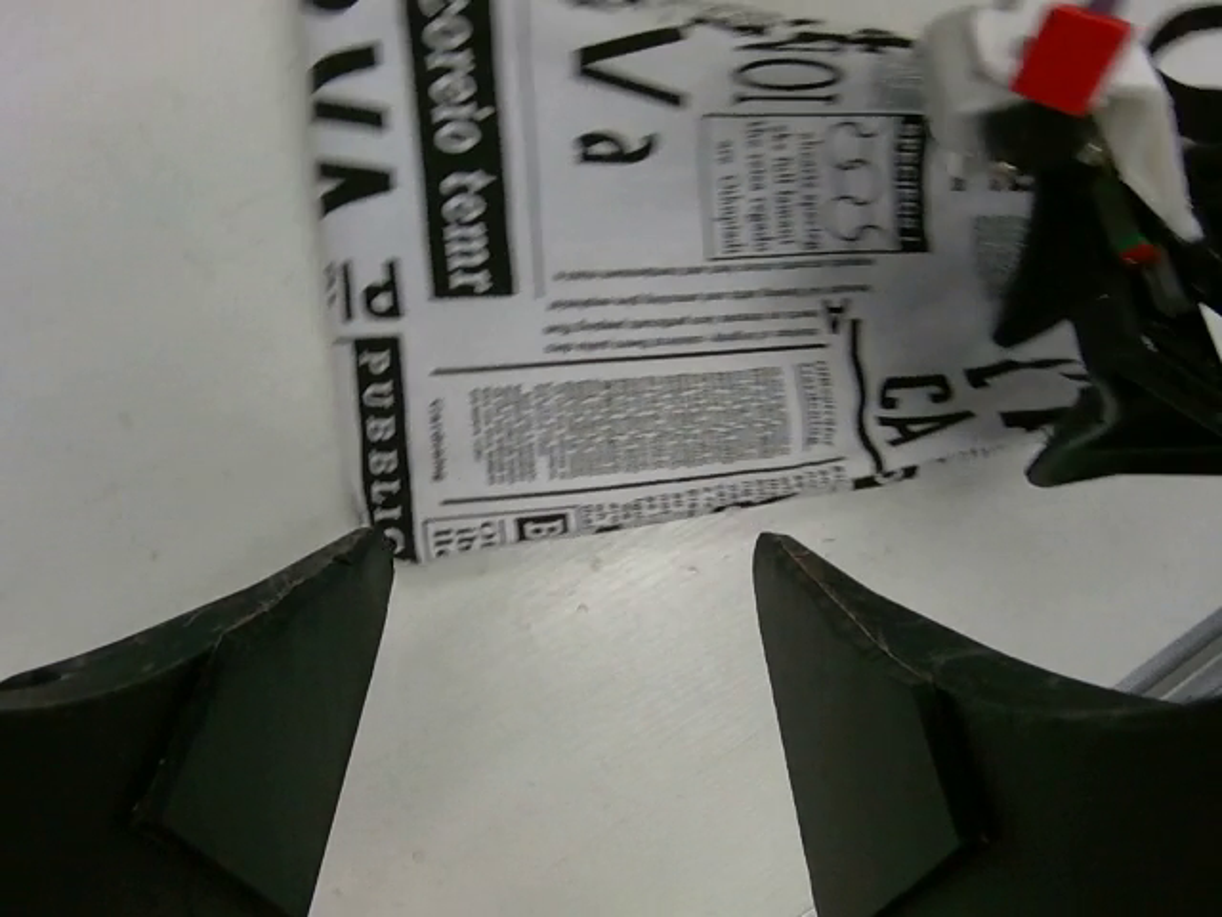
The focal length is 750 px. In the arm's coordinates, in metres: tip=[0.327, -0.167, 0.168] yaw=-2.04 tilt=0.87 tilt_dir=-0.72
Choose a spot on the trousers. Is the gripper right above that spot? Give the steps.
Trousers: pixel (631, 304)
Going straight down, the gripper lands at: (478, 489)
Gap right in the picture: about 0.063 m
Gap up in the picture: about 0.075 m
Picture right, in the arm's axes = (cos(yaw), sin(yaw)) = (cos(-2.04), sin(-2.04)) = (-0.452, -0.892)
Picture up, in the arm's axes = (-sin(yaw), cos(yaw)) = (0.892, -0.452)
Move = gap right * picture right + gap up * picture up = 0.063 * (-0.452, -0.892) + 0.075 * (0.892, -0.452) = (0.038, -0.090) m
Goal = tip + move = (0.327, -0.167) + (0.038, -0.090) = (0.365, -0.257) m
Length of the move = sqrt(0.038^2 + (-0.090)^2) = 0.098 m
Lined up (within 0.02 m)? 0.098 >= 0.02, so no
